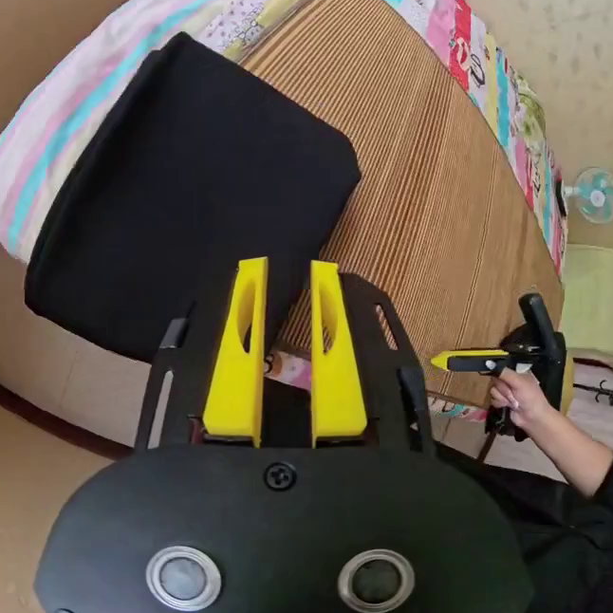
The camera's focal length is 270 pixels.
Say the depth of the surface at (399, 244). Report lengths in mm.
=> 539mm.
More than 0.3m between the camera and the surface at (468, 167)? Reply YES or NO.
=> YES.
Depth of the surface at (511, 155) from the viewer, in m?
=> 0.827m.
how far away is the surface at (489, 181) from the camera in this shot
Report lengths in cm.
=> 71.5cm.
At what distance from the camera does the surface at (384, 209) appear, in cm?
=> 51.1cm.
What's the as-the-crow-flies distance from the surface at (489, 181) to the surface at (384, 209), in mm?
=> 544mm.
